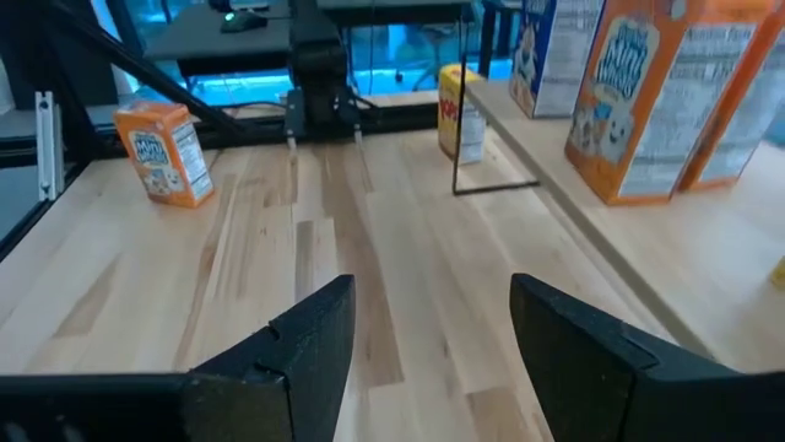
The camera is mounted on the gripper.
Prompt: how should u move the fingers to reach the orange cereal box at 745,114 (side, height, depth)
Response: Approximately 19.0 centimetres right, 3.3 centimetres up and 14.1 centimetres forward.

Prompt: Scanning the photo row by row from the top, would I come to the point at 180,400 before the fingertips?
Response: No.

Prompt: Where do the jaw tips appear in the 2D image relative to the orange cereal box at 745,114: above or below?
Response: In the 2D image, the jaw tips are below the orange cereal box at 745,114.

